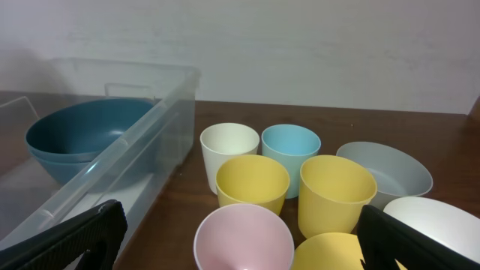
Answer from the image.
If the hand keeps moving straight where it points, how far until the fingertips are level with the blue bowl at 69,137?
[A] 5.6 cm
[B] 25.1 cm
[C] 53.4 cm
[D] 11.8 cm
[B] 25.1 cm
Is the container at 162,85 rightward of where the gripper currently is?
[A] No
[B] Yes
[A] No
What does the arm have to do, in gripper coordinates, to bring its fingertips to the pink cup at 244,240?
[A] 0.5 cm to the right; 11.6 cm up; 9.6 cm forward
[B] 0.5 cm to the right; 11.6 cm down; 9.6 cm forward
[B] 0.5 cm to the right; 11.6 cm down; 9.6 cm forward
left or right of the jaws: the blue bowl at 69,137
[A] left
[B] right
[A] left
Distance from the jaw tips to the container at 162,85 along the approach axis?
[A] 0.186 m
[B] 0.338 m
[B] 0.338 m
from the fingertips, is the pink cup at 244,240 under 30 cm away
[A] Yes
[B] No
[A] Yes
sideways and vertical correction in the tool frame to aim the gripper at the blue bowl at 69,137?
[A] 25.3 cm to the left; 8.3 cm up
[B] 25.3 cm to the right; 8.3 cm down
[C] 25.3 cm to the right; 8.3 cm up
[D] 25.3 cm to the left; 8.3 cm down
[D] 25.3 cm to the left; 8.3 cm down
